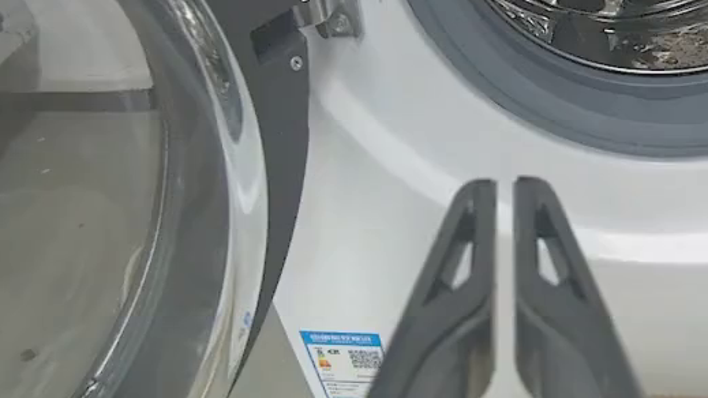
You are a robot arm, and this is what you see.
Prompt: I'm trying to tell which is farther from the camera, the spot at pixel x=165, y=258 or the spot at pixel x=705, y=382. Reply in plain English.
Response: Probably the spot at pixel x=705, y=382.

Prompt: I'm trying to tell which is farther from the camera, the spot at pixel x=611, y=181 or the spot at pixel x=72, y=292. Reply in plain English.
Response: Probably the spot at pixel x=611, y=181.

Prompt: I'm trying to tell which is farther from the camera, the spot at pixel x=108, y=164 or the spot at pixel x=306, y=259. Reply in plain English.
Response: Probably the spot at pixel x=306, y=259.

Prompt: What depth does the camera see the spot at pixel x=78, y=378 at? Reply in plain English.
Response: The spot at pixel x=78, y=378 sits about 333 mm away.

